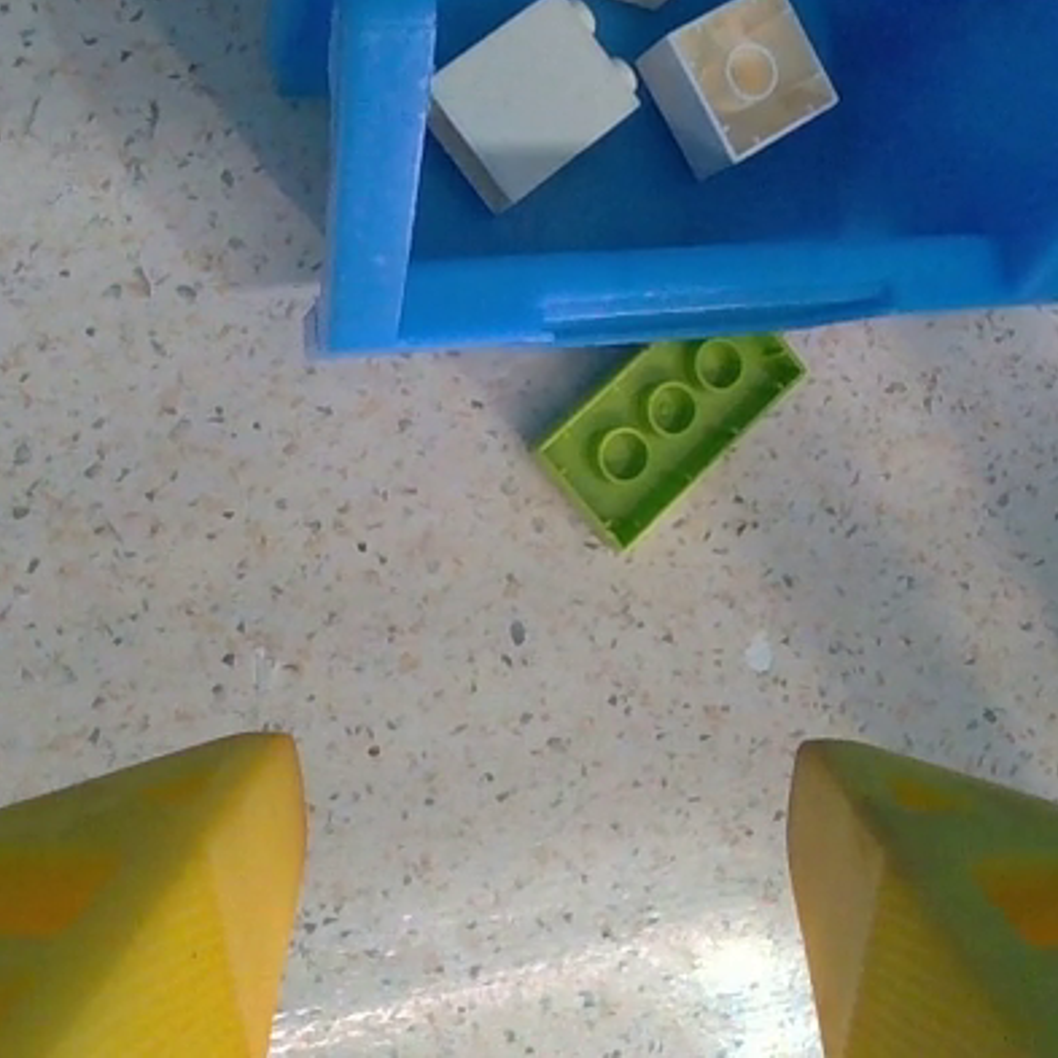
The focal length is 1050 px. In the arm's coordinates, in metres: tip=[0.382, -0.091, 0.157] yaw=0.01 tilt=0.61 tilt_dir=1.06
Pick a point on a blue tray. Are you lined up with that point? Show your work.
Blue tray: pixel (375, 170)
Spot straight below the gripper: (332, 595)
Offset right in the picture ≈ -0.007 m (measured parallel to the ground, though from here the point appears right of the landing spot)
Offset up in the picture ≈ 0.068 m
Picture right, in the arm's axes = (cos(yaw), sin(yaw)) = (cos(0.01), sin(0.01)) = (1.000, 0.010)
Picture up, in the arm's axes = (-sin(yaw), cos(yaw)) = (-0.010, 1.000)
Move = offset right × picture right + offset up × picture up = -0.007 × (1.000, 0.010) + 0.068 × (-0.010, 1.000) = (-0.008, 0.068) m
Target = tip + move = (0.382, -0.091) + (-0.008, 0.068) = (0.374, -0.023) m
Length of the move = √((-0.008)² + 0.068²) = 0.068 m
Lined up (within 0.02 m)? 0.068 ≥ 0.02, so no
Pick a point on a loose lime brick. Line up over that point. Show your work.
Loose lime brick: pixel (668, 434)
Spot straight below the gripper: (332, 595)
Offset right in the picture ≈ 0.074 m
Offset up in the picture ≈ 0.035 m
Picture right, in the arm's axes = (cos(yaw), sin(yaw)) = (cos(0.01), sin(0.01)) = (1.000, 0.010)
Picture up, in the arm's axes = (-sin(yaw), cos(yaw)) = (-0.010, 1.000)
Move = offset right × picture right + offset up × picture up = 0.074 × (1.000, 0.010) + 0.035 × (-0.010, 1.000) = (0.074, 0.036) m
Target = tip + move = (0.382, -0.091) + (0.074, 0.036) = (0.456, -0.055) m
Length of the move = √(0.074² + 0.036²) = 0.082 m
Lined up before the move (within 0.02 m)? 0.082 ≥ 0.02, so no
